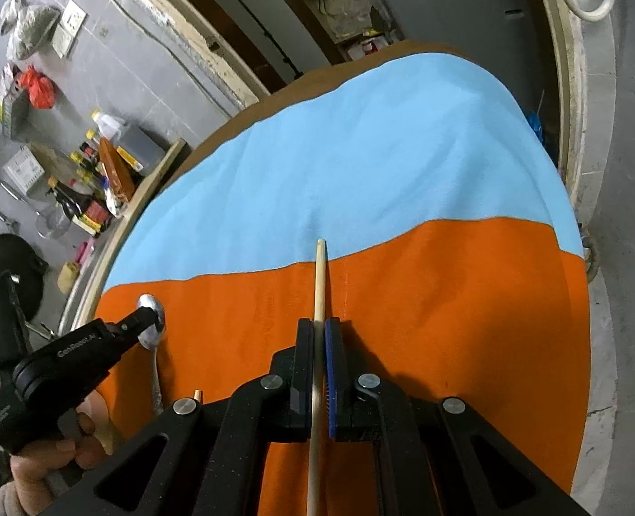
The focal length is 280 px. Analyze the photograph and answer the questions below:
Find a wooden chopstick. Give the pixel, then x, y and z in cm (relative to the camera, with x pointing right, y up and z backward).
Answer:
[320, 277], at (0.1, -0.9, -12.9)

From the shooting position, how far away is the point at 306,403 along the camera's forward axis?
7.5 cm

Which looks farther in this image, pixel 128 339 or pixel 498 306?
pixel 128 339

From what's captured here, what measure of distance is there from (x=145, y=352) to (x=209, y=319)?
0.276ft

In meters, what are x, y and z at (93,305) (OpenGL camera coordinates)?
(-0.433, -0.092, -0.404)

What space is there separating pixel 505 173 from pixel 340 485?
0.494 ft

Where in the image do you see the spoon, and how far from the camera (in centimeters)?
(150,338), 18.6 centimeters

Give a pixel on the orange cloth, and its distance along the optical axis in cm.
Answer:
(446, 291), 9.6 cm

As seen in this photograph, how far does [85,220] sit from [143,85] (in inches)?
17.91

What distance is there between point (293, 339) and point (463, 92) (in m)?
0.167

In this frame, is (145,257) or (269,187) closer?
(269,187)

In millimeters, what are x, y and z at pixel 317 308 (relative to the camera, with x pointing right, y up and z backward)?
(0, -22, -121)

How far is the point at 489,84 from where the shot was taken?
0.132 metres

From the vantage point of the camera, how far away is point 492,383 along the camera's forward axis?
0.242 feet

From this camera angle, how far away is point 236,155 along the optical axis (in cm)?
23.7

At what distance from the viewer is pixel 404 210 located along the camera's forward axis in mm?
121

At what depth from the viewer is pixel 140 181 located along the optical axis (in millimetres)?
646

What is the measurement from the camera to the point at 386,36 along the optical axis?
104.1 centimetres

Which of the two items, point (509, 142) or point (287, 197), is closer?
point (509, 142)

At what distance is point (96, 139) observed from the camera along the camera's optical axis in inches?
23.44
